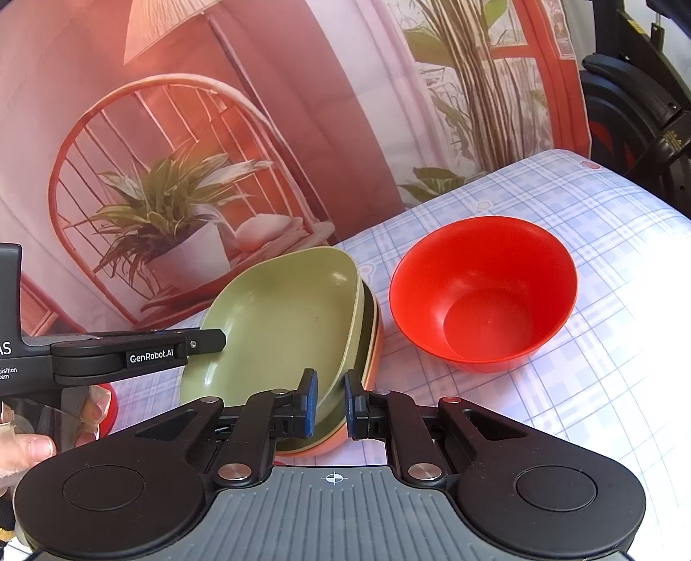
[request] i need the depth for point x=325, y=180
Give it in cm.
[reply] Approx. 44.2 cm.
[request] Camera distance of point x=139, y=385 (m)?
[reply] Approx. 0.367 m.
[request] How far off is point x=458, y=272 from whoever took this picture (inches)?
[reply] Approx. 8.9 in.
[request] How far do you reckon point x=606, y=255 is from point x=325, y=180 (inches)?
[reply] Approx. 14.5 in.
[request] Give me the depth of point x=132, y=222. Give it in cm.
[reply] Approx. 41.7 cm.
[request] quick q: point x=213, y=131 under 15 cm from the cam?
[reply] No.
